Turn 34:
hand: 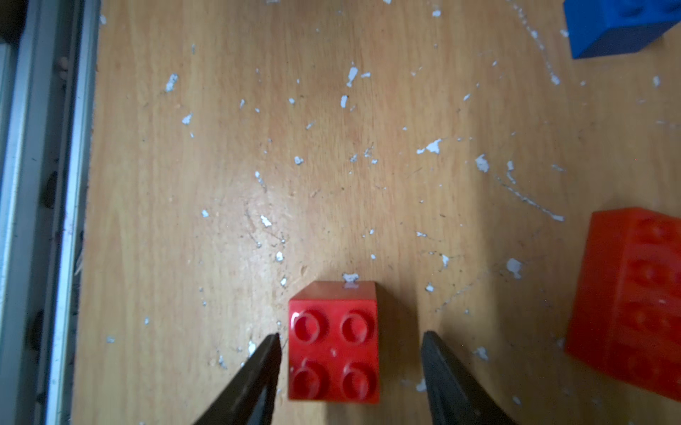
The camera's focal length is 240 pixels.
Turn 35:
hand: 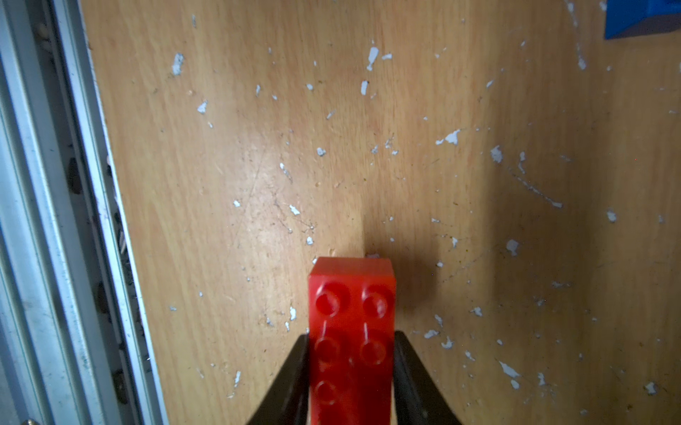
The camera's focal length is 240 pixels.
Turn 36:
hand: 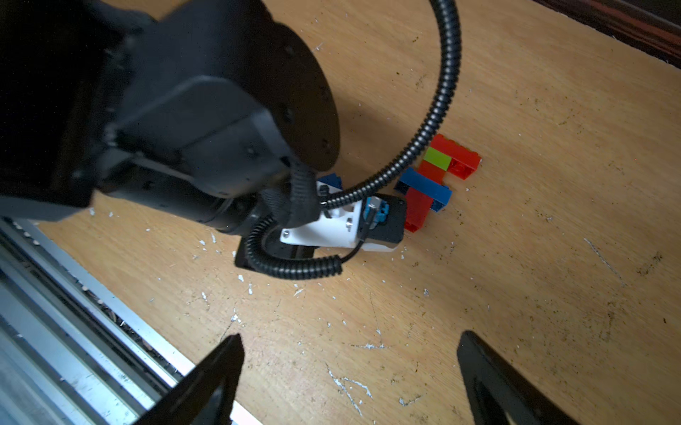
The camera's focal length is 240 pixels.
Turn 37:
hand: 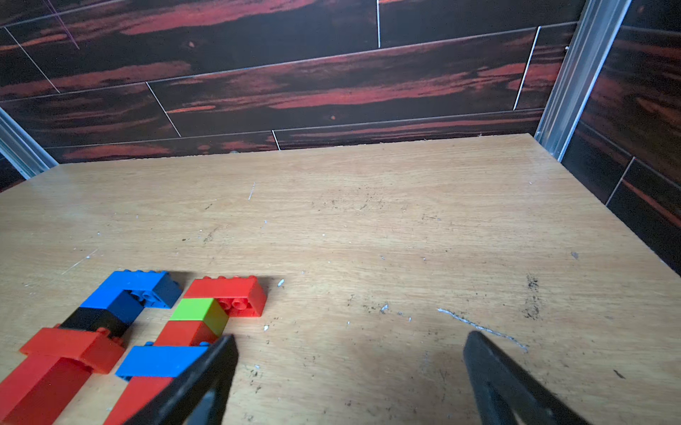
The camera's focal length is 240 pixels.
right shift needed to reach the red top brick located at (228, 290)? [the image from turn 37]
No.
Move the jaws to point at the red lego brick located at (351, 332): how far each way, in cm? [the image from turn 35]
Right 0.2 cm, up 1.8 cm.
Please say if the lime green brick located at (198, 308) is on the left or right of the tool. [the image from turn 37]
Left.
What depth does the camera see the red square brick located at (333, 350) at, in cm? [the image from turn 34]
8.0 cm.
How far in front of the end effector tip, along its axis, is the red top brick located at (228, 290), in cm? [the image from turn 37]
9.6 cm.
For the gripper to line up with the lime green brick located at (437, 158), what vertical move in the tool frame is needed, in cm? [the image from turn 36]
Up 1.0 cm.
